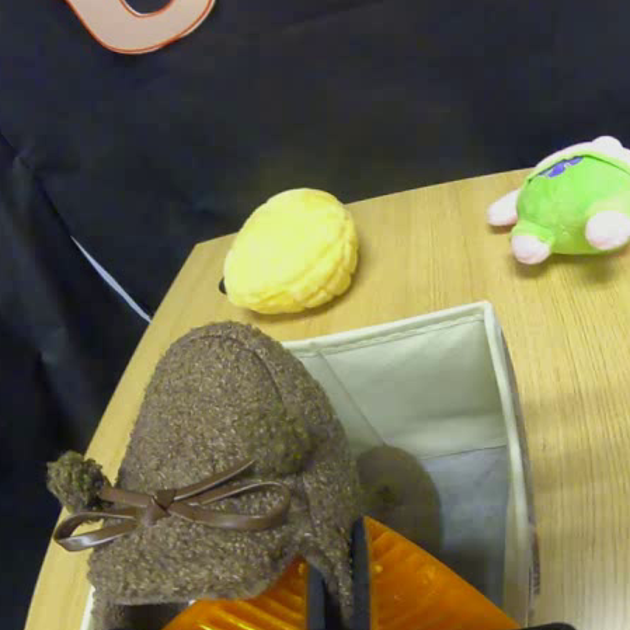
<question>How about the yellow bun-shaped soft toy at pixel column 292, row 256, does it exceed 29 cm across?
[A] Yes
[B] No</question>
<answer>[B]</answer>
